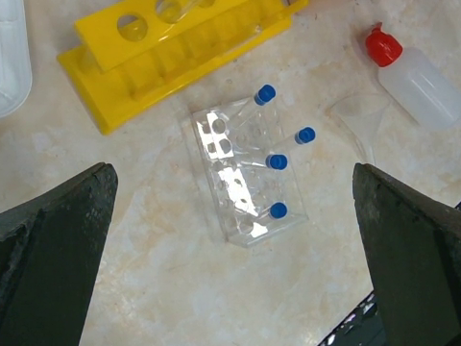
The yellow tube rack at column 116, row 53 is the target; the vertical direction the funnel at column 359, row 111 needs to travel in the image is up.
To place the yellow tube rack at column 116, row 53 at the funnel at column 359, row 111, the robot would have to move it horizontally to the right in the image.
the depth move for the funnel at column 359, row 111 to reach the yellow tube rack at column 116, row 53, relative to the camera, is closer
